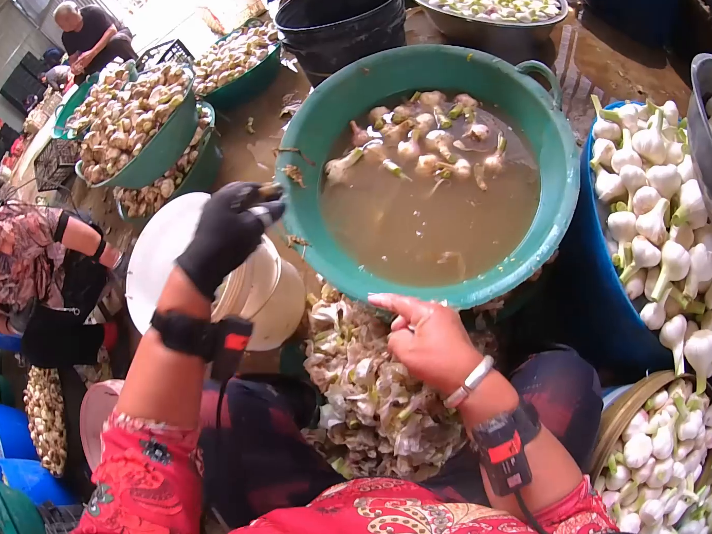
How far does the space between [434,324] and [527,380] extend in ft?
0.49

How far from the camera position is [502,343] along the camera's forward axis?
0.68 m

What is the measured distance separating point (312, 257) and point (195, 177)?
694 millimetres

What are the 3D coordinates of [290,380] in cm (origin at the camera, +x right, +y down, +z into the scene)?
(-12.9, 23.1, 60.1)

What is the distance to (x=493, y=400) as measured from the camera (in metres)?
0.23

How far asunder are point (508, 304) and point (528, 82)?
0.44 m

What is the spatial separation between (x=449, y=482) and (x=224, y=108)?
1.42 m

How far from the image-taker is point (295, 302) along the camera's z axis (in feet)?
2.57

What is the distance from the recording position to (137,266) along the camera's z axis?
56.7cm

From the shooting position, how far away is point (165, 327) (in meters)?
0.25

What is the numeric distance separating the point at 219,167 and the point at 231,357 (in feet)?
3.25

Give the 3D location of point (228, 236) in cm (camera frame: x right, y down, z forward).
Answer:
(-12.0, -2.8, 28.1)

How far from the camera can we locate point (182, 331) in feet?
0.82

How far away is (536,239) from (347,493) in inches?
17.27

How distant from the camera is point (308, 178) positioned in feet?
1.89

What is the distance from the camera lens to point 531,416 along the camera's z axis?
22.6 centimetres

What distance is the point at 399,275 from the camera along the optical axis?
515 mm

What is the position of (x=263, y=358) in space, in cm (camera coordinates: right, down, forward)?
(-25.4, 25.7, 83.2)
